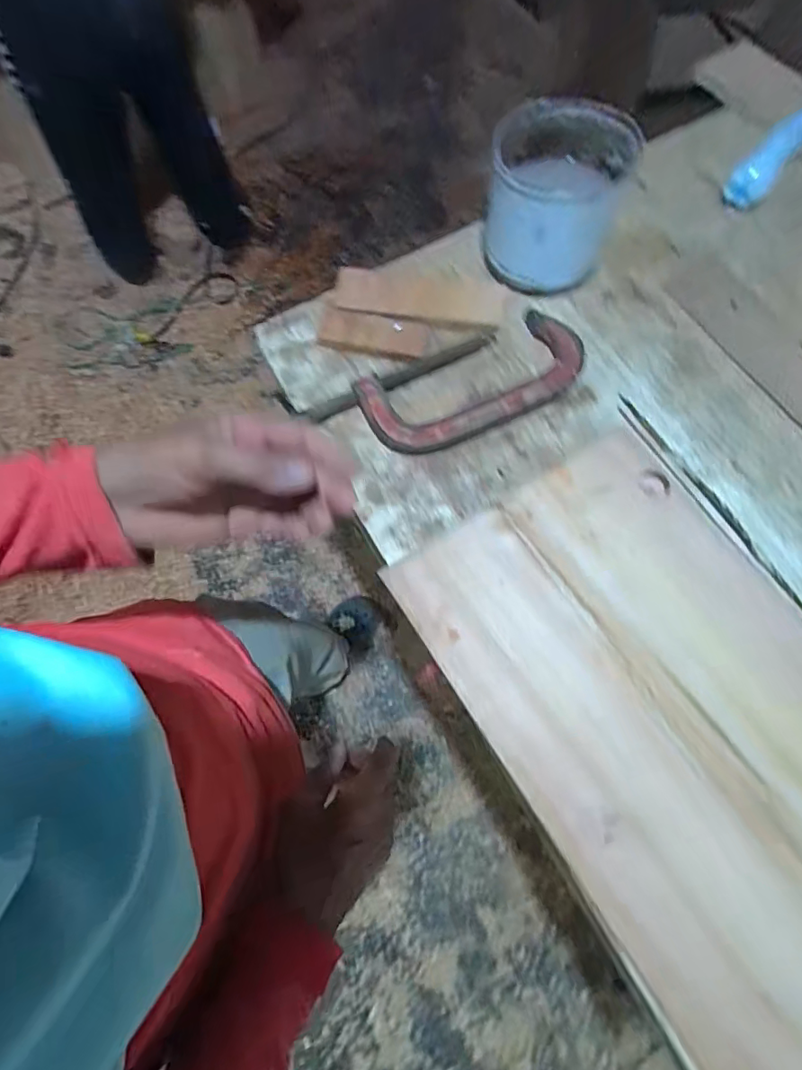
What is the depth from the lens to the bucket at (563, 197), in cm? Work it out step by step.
Edge pixels: (558, 98), (558, 294)
Actual span across the view ≈ 24.5 cm
Span in the image = 294 − 98 = 196 px
Focal length ≈ 520 px
Distance from the camera = focal length × actual span / span in the image = 520 × 24.5 / 196 = 65.0 cm
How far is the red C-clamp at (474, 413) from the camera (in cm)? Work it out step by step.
Edge pixels: (316, 422), (562, 322)
Actual span across the view ≈ 33.1 cm
Span in the image = √((562 − 316)² + (422 − 322)²) = 266 px
Distance from the camera = focal length × actual span / span in the image = 520 × 33.1 / 266 = 64.7 cm
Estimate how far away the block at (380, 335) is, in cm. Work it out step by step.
Edge pixels: (319, 323), (428, 349)
Actual span across the view ≈ 14.6 cm
Span in the image = √((428 − 319)² + (349 − 323)²) = 112 px
Distance from the camera = focal length × actual span / span in the image = 520 × 14.6 / 112 = 67.8 cm
